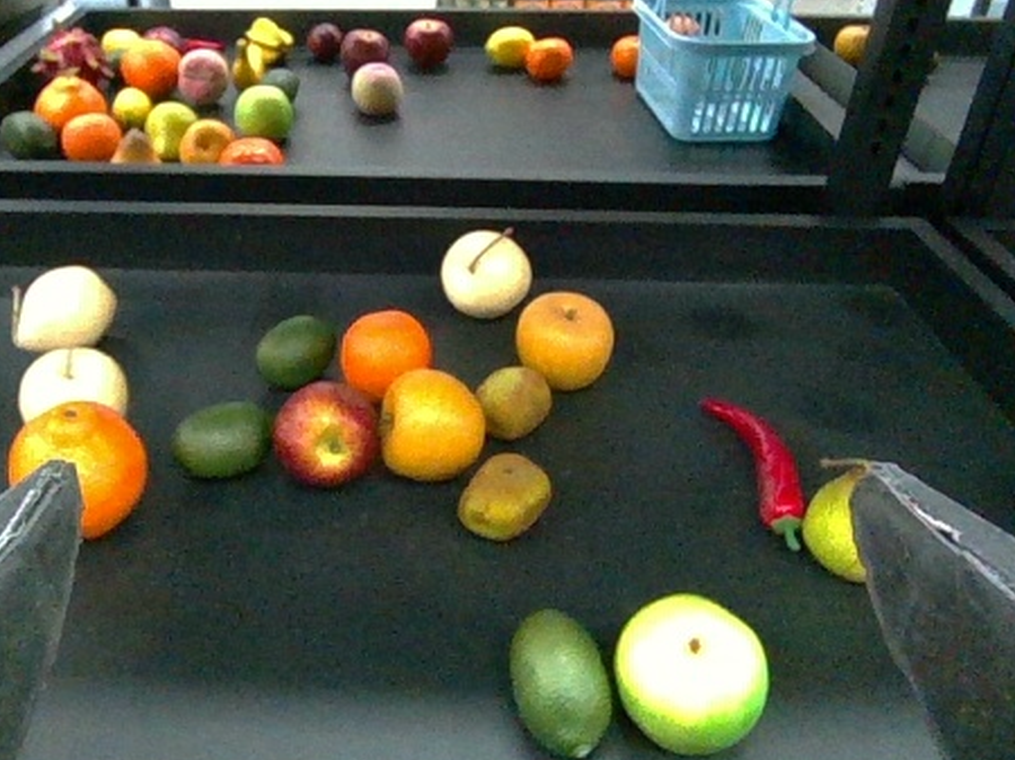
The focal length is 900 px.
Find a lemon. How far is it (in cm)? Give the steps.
Location: (831, 524)
Edge pixels: (831, 479), (833, 574)
Span in the image = √((833 - 831)² + (574 - 479)²) = 95 px
Real span ≈ 6.5 cm
Depth = focal length × real span / span in the image = 900 × 6.5 / 95 = 61.6 cm
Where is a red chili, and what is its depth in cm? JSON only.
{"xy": [763, 458], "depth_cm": 69.4}
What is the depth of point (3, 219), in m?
0.950
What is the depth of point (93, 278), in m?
0.832
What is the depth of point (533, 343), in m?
0.789
